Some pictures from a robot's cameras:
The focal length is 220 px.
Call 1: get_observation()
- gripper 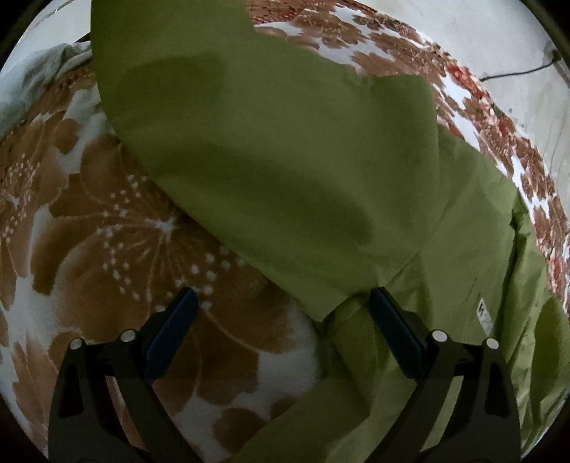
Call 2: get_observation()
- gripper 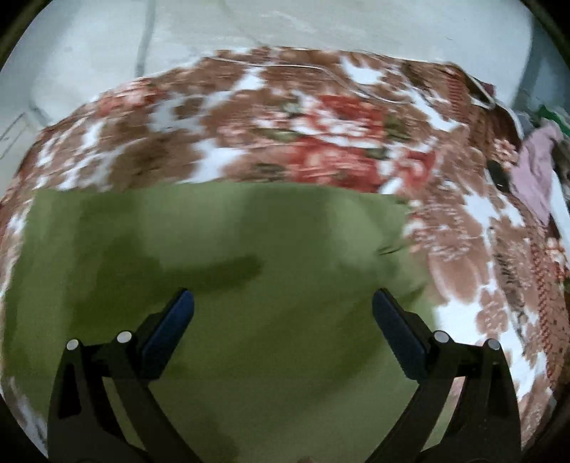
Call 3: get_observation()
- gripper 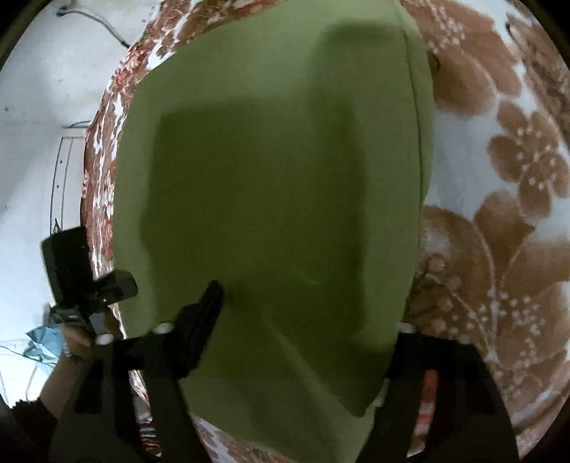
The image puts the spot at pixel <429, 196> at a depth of 11 cm.
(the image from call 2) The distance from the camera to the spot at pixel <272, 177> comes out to 29 cm.
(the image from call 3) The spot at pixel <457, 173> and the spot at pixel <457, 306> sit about 8 cm from each other.
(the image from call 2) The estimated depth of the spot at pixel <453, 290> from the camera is 20 cm.
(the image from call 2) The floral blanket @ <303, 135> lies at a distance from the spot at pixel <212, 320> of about 30 cm.
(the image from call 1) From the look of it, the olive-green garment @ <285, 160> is 12 cm from the camera.
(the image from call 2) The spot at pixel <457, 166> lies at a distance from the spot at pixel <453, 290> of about 27 cm.
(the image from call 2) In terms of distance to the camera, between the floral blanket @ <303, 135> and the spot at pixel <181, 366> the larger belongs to the floral blanket @ <303, 135>.
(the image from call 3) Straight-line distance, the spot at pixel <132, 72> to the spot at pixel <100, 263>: 66 cm.
